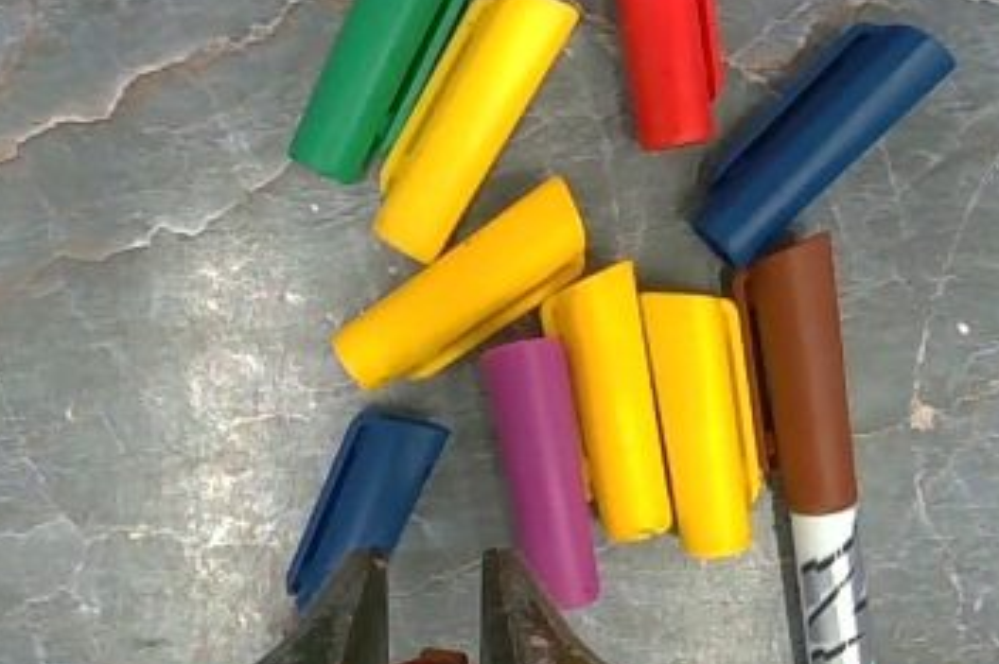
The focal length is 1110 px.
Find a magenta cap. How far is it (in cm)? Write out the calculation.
Pixel: (526, 375)
Endpoints: (520, 341), (569, 609)
Span in pixels = √((569 - 520)² + (609 - 341)²) = 272 px
True span ≈ 4.1 cm
Depth = focal length × true span / span in pixels = 1110 × 4.1 / 272 = 16.7 cm
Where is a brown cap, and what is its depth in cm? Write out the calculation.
Pixel: (790, 285)
Endpoints: (783, 252), (811, 511)
Span in pixels = √((811 - 783)² + (511 - 252)²) = 261 px
True span ≈ 3.9 cm
Depth = focal length × true span / span in pixels = 1110 × 3.9 / 261 = 16.6 cm
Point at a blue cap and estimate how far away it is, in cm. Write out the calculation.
Pixel: (878, 72)
Endpoints: (705, 240), (921, 30)
Span in pixels = √((921 - 705)² + (240 - 30)²) = 301 px
True span ≈ 4.1 cm
Depth = focal length × true span / span in pixels = 1110 × 4.1 / 301 = 15.1 cm
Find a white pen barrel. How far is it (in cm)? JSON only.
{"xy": [827, 563], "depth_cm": 17.1}
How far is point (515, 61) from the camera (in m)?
0.157
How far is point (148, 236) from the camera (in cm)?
17.1
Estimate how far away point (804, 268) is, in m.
0.160
